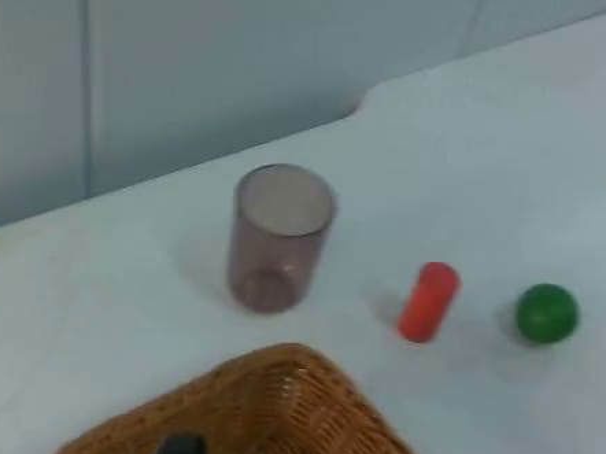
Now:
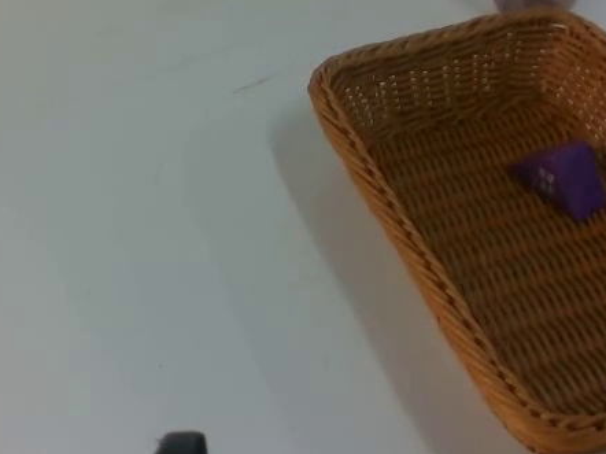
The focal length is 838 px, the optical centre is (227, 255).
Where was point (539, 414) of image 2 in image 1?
out of view
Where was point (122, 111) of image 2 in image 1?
out of view
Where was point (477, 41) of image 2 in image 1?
[219, 395]
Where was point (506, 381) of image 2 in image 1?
out of view
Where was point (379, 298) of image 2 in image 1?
out of view
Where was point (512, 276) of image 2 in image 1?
out of view
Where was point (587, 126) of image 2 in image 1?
out of view
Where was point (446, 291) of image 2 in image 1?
out of view
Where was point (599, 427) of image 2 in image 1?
out of view
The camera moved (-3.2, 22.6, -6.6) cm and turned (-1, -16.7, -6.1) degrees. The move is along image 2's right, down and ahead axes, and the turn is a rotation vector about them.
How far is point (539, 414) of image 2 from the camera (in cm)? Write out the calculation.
Same point in image 1: out of view, so can't triangulate
Estimated depth ≈ 38.0 cm
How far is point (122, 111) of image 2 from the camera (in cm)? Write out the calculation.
Same point in image 1: out of view, so can't triangulate
Estimated depth ≈ 62.6 cm
